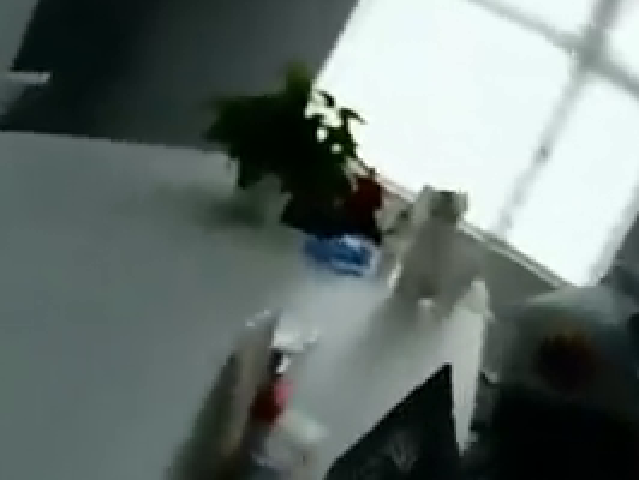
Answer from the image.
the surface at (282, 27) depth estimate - 2.51 metres
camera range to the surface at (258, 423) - 0.25 metres
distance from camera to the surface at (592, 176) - 2.24 metres
